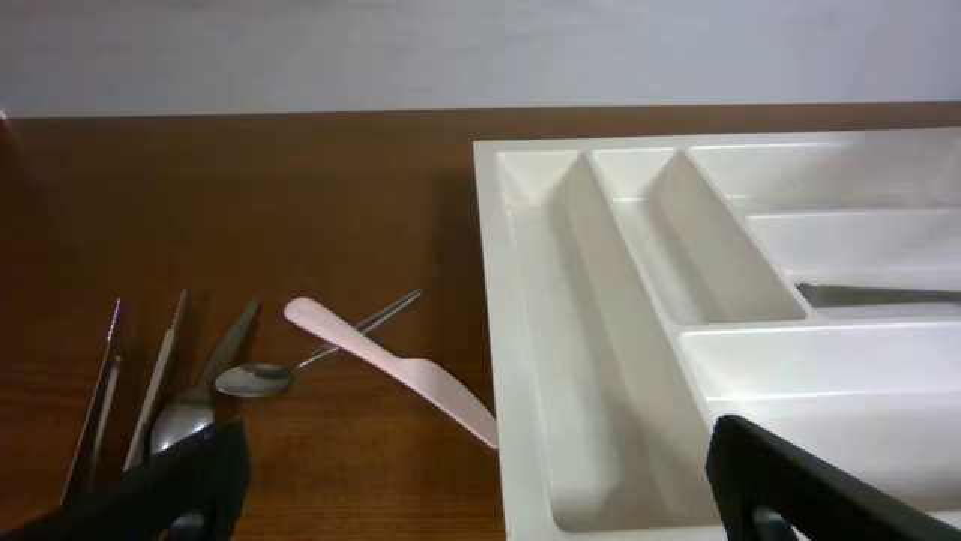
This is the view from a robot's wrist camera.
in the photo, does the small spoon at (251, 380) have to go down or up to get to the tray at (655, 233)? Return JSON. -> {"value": "up"}
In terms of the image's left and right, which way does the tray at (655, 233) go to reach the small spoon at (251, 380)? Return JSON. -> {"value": "left"}
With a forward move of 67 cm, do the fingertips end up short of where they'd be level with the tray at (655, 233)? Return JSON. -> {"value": false}
